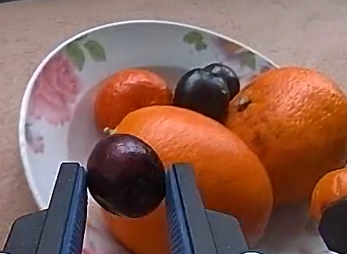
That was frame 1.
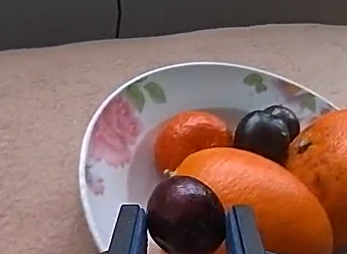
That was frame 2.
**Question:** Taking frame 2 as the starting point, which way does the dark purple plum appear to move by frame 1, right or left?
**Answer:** left

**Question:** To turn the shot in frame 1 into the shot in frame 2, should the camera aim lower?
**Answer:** no

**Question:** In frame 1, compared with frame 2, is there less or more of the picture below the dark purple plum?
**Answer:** more

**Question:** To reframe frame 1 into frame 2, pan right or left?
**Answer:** left

